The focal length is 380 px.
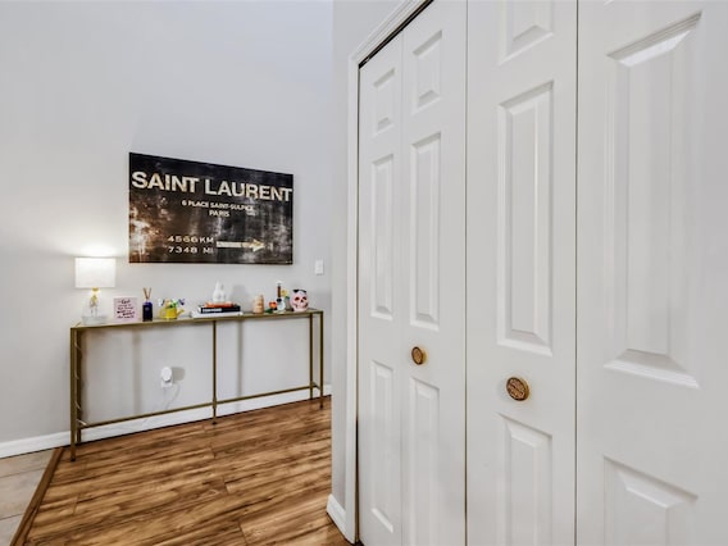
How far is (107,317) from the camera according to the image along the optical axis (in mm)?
2565

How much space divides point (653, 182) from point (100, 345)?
10.1ft

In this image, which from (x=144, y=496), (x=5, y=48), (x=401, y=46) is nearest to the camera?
(x=401, y=46)

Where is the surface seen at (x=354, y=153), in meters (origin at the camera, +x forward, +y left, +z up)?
(1.57, 0.04, 0.49)

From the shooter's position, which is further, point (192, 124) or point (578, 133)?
point (192, 124)

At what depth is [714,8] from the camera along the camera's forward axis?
59 cm

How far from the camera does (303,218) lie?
3305 mm

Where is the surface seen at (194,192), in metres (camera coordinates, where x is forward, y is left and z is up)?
(2.85, 1.26, 0.60)

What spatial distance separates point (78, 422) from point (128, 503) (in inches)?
37.5

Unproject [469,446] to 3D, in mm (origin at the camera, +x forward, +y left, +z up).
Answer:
(1056, -294, -482)

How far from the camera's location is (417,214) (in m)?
1.25

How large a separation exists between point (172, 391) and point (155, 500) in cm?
104

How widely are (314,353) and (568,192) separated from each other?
288 centimetres

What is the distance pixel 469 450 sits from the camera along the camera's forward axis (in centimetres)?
106

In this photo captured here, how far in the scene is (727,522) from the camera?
60 centimetres

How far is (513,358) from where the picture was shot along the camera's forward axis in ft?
3.06

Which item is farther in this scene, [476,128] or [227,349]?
[227,349]

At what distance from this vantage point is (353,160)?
1578 millimetres

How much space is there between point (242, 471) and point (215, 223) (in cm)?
174

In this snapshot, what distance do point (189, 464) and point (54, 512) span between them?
2.02 ft

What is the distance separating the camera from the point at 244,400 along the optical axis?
307 cm

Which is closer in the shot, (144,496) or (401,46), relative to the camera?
(401,46)

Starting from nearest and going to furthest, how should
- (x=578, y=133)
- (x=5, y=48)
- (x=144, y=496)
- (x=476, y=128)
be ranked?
(x=578, y=133) < (x=476, y=128) < (x=144, y=496) < (x=5, y=48)
